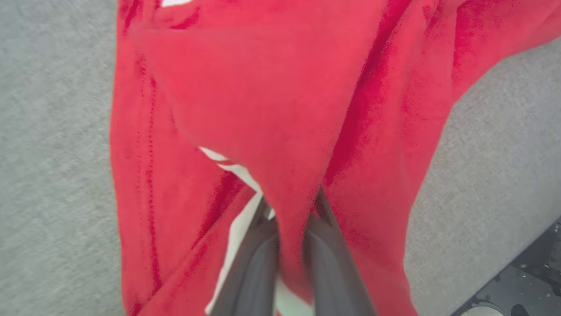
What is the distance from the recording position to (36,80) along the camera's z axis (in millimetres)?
140

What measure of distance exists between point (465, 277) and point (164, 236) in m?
0.165

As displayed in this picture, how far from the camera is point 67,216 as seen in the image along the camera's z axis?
134 millimetres

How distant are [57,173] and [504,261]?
24.7cm

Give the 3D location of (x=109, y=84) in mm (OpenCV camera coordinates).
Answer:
(-81, -35, 141)

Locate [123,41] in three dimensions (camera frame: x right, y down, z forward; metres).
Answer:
(-0.075, -0.056, 0.141)

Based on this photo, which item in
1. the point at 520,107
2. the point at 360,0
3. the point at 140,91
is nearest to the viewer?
the point at 360,0

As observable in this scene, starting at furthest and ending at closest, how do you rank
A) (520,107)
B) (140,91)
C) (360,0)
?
1. (520,107)
2. (140,91)
3. (360,0)

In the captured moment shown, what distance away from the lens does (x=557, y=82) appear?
0.544ft

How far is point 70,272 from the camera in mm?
132

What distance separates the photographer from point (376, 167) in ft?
0.425

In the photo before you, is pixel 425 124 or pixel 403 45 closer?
pixel 403 45

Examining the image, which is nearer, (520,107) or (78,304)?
(78,304)

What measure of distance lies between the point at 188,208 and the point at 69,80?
0.083 m

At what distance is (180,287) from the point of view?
0.417 ft

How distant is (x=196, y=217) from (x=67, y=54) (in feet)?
0.330

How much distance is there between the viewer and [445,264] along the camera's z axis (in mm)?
153

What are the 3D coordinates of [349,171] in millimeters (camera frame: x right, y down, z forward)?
(32, 6, 131)

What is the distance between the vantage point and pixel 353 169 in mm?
131

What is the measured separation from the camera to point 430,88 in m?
0.143

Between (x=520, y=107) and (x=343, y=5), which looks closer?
(x=343, y=5)

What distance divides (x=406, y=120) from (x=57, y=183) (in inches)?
6.67

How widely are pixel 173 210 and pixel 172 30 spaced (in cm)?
8.1
